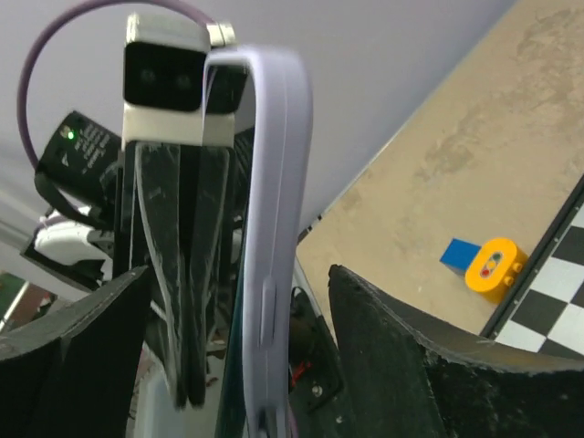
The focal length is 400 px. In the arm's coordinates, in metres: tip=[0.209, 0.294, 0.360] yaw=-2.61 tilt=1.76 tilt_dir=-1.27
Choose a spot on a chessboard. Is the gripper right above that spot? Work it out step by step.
Chessboard: at (557, 315)
Spot straight below the gripper: below the picture
Error right in the picture: about 0.067 m
Error up in the picture: about 0.142 m
Picture right, in the arm's axes = (cos(yaw), sin(yaw)) = (cos(-2.61), sin(-2.61)) = (-0.862, -0.507)
Picture up, in the arm's axes = (-sin(yaw), cos(yaw)) = (0.507, -0.862)
Move = error right * picture right + error up * picture up = 0.067 * (-0.862, -0.507) + 0.142 * (0.507, -0.862) = (0.014, -0.156) m
Target = tip + move = (0.209, 0.294) + (0.014, -0.156) = (0.223, 0.138) m
Length of the move = sqrt(0.014^2 + (-0.156)^2) = 0.157 m
Lined up (within 0.02 m)? 0.157 >= 0.02, so no
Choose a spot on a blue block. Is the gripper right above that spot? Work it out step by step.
Blue block: at (460, 253)
Spot straight below the gripper: below the picture
Error right in the picture: about 0.042 m
Error up in the picture: about 0.250 m
Picture right, in the arm's axes = (cos(yaw), sin(yaw)) = (cos(-2.61), sin(-2.61)) = (-0.862, -0.507)
Picture up, in the arm's axes = (-sin(yaw), cos(yaw)) = (0.507, -0.862)
Move = error right * picture right + error up * picture up = 0.042 * (-0.862, -0.507) + 0.250 * (0.507, -0.862) = (0.091, -0.237) m
Target = tip + move = (0.209, 0.294) + (0.091, -0.237) = (0.300, 0.057) m
Length of the move = sqrt(0.091^2 + (-0.237)^2) = 0.254 m
Lined up (within 0.02 m)? 0.254 >= 0.02, so no
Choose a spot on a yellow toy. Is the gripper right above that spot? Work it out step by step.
Yellow toy: at (500, 259)
Spot straight below the gripper: below the picture
Error right in the picture: about 0.067 m
Error up in the picture: about 0.212 m
Picture right, in the arm's axes = (cos(yaw), sin(yaw)) = (cos(-2.61), sin(-2.61)) = (-0.862, -0.507)
Picture up, in the arm's axes = (-sin(yaw), cos(yaw)) = (0.507, -0.862)
Move = error right * picture right + error up * picture up = 0.067 * (-0.862, -0.507) + 0.212 * (0.507, -0.862) = (0.050, -0.217) m
Target = tip + move = (0.209, 0.294) + (0.050, -0.217) = (0.259, 0.077) m
Length of the move = sqrt(0.050^2 + (-0.217)^2) = 0.223 m
Lined up (within 0.02 m)? 0.223 >= 0.02, so no
